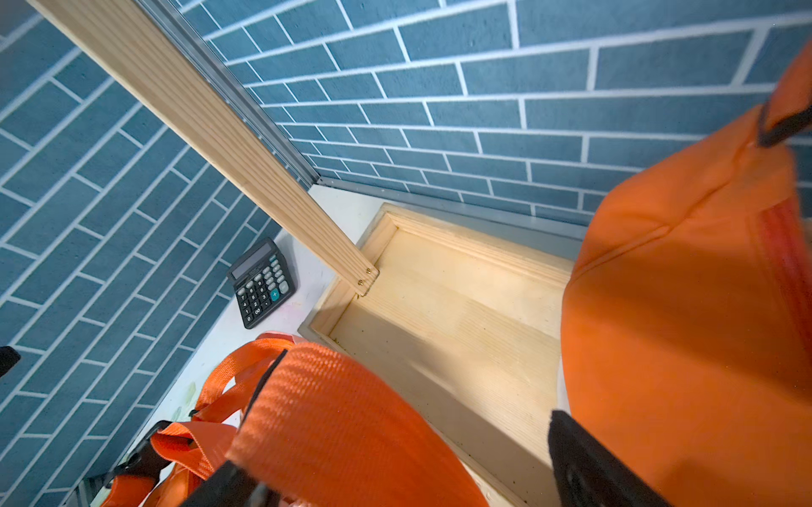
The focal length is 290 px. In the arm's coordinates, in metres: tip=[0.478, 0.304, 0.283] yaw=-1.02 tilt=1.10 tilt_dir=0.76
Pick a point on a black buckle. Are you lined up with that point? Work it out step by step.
Black buckle: at (145, 463)
Where the gripper would land if lowered straight down: (411, 425)
Offset right in the picture ≈ -0.334 m
Offset up in the picture ≈ -0.009 m
Picture right, in the arm's axes = (cos(yaw), sin(yaw)) = (cos(-1.02), sin(-1.02)) = (0.523, -0.852)
Picture up, in the arm's axes = (-sin(yaw), cos(yaw)) = (0.852, 0.523)
Move = offset right × picture right + offset up × picture up = -0.334 × (0.523, -0.852) + (-0.009) × (0.852, 0.523) = (-0.182, 0.280) m
Target = tip + move = (0.478, 0.304) + (-0.182, 0.280) = (0.296, 0.584) m
Length of the move = √((-0.182)² + 0.280²) = 0.334 m
Lined up (within 0.02 m)? 0.334 ≥ 0.02, so no
